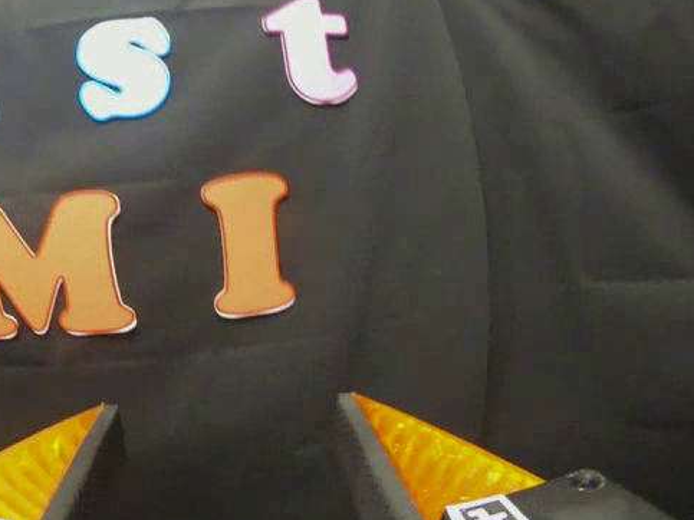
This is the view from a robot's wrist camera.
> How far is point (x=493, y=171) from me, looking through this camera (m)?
1.111 m.
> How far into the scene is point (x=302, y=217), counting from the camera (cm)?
96.4 cm.
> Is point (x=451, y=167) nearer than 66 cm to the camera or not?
No.
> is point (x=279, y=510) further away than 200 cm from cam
No.
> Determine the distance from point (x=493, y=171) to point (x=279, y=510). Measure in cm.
107.0 cm.
